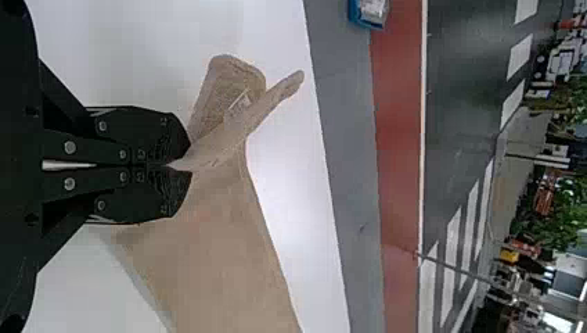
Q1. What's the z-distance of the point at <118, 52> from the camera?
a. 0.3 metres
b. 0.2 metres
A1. a

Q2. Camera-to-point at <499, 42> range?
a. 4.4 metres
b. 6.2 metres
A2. a

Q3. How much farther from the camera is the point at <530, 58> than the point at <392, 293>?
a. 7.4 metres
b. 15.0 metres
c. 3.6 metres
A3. c

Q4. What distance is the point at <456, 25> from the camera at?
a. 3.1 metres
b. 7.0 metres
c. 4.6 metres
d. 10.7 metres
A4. a

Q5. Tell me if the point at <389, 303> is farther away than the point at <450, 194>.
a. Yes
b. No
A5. b

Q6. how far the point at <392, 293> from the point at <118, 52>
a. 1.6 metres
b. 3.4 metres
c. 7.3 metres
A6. b

